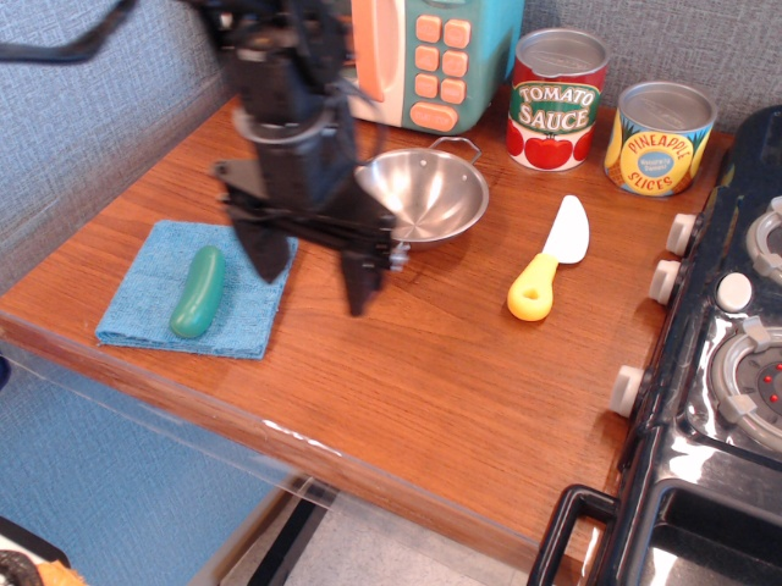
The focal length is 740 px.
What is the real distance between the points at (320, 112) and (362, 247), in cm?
6.4
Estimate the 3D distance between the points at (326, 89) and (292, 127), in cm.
2.1
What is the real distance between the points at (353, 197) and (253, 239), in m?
0.062
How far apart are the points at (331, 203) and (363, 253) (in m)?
0.027
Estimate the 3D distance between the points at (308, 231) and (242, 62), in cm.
9.4
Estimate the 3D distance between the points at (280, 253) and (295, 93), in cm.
12.3
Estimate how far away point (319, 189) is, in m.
0.333
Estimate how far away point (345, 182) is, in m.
0.350
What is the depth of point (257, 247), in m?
0.377
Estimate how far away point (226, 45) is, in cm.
28.8
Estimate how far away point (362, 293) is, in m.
0.356
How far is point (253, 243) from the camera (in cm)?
37.4
